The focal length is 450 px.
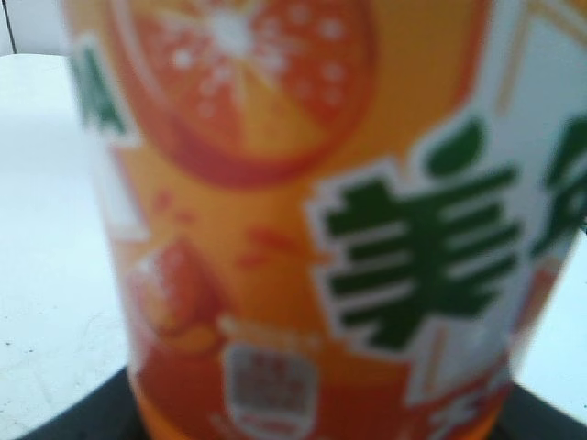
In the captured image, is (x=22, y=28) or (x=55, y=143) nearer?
(x=55, y=143)

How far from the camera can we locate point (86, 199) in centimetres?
31.7

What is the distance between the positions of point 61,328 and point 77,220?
0.096m

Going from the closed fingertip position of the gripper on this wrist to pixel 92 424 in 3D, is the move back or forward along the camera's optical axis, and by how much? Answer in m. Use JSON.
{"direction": "back", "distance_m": 0.050}

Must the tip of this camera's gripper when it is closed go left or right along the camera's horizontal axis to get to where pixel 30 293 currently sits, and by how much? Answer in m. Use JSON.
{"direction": "left", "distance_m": 0.140}

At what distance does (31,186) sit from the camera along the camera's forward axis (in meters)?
0.327

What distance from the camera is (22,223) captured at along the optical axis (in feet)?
0.948

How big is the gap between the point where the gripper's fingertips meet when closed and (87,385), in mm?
124

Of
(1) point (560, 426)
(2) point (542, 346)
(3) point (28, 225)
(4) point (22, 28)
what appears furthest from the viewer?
(4) point (22, 28)

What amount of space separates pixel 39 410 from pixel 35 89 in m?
0.418

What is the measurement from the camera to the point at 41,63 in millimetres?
578

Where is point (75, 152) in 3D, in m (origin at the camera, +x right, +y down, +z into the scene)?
(-0.181, -0.044, 0.377)

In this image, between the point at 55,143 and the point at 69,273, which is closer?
the point at 69,273

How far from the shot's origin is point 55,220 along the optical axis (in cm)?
29.4

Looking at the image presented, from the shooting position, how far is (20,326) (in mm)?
218

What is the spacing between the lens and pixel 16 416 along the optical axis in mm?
179

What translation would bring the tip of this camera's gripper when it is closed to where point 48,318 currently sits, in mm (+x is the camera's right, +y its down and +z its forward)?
(-123, 20, 104)

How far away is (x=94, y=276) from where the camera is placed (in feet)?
0.824

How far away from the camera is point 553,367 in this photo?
0.212 m

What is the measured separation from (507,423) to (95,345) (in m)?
0.192

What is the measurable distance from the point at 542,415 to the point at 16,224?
0.305 meters

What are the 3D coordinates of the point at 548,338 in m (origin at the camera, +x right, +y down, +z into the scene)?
(0.127, 0.066, 0.226)

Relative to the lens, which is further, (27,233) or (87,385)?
(27,233)

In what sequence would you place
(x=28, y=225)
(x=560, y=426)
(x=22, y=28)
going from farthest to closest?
(x=22, y=28), (x=28, y=225), (x=560, y=426)

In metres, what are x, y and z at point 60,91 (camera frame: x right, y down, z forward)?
(-0.253, -0.124, 0.496)

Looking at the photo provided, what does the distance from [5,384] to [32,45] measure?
59.4 cm

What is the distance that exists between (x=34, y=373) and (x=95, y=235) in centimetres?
10.3
